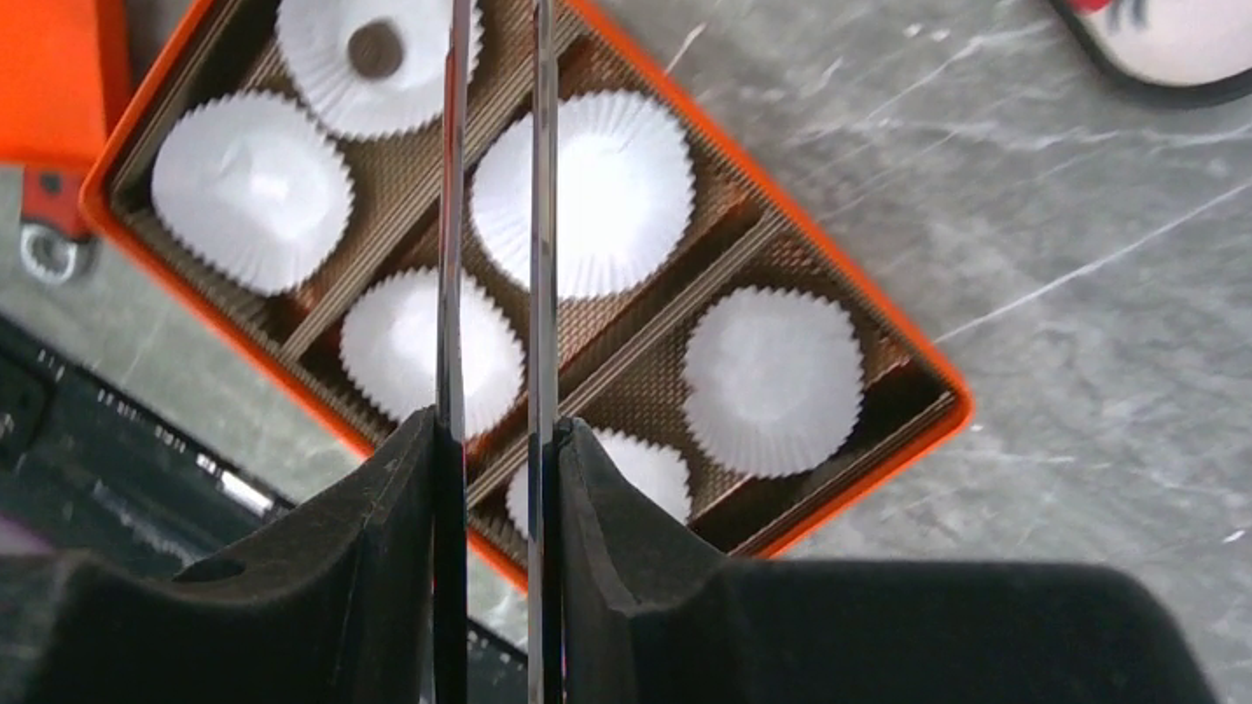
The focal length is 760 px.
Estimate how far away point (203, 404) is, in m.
0.41
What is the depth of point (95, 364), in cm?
41.1
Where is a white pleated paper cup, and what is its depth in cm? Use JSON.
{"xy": [254, 191], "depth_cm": 35.4}
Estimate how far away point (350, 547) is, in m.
0.08
